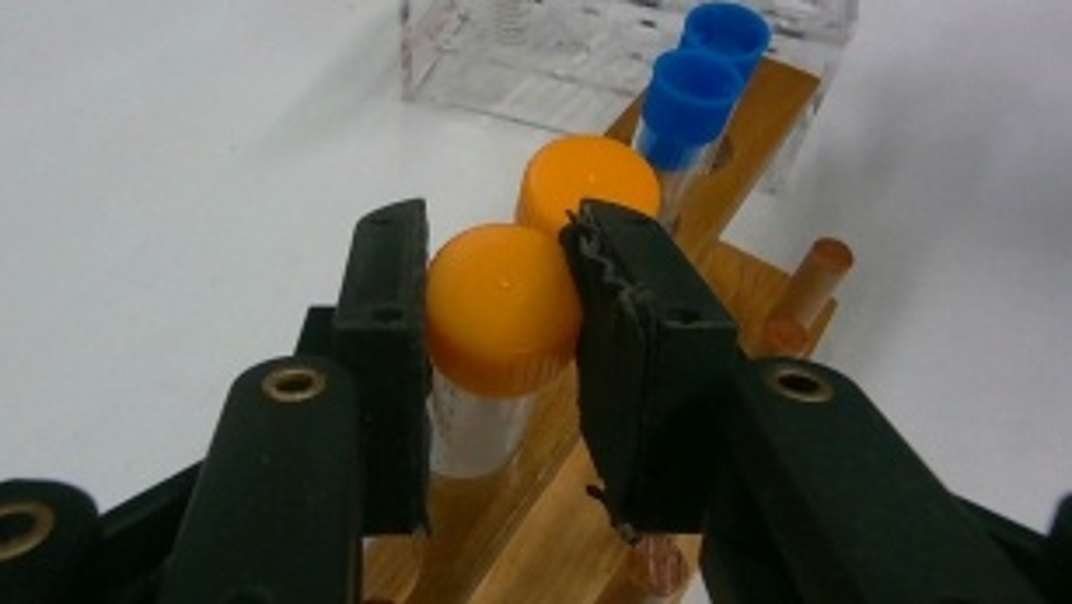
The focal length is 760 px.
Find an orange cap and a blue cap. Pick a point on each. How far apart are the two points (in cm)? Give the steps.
Orange cap: at (504, 315), depth ≈ 8.8 cm
Blue cap: at (693, 92), depth ≈ 14.3 cm
Offset in the image plane ≈ 5.5 cm
Depth offset = 14.3 − 8.8 = 5.5 cm
Total distance = √(offset in the image plane² + depth offset²) = √(5.5² + 5.5²) = 7.8 cm
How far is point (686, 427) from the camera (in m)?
0.073
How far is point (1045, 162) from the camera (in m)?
0.296
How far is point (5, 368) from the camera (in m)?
0.238
